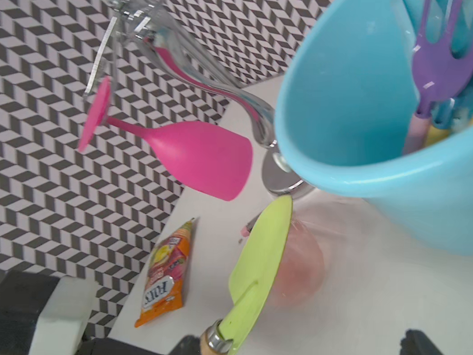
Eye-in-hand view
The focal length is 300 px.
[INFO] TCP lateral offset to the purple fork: 12 centimetres to the right
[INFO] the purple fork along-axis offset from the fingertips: 18 centimetres
